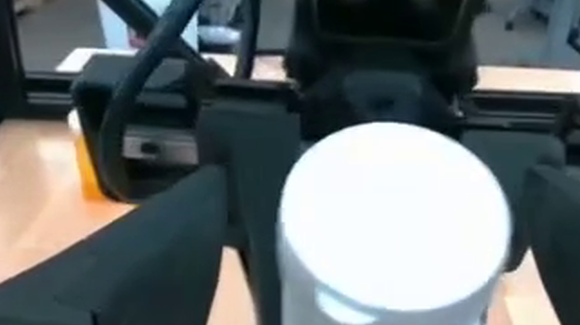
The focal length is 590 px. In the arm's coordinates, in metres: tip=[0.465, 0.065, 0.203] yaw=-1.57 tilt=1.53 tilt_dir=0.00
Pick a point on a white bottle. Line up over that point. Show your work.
White bottle: pixel (392, 212)
Going straight down, the gripper lands at: (374, 187)
Offset right in the image ≈ 0.001 m
Offset up in the image ≈ -0.018 m
Image right, in the arm's axes = (cos(yaw), sin(yaw)) = (cos(-1.57), sin(-1.57)) = (0.001, -1.000)
Image up, in the arm's axes = (-sin(yaw), cos(yaw)) = (1.000, 0.001)
Move = offset right * image right + offset up * image up = 0.001 * (0.001, -1.000) + (-0.018) * (1.000, 0.001) = (-0.018, -0.001) m
New position = tip + move = (0.465, 0.065) + (-0.018, -0.001) = (0.447, 0.064) m
Distance to move = sqrt((-0.018)^2 + (-0.001)^2) = 0.018 m
Lined up before the move (within 0.02 m)? 0.018 < 0.02, so yes
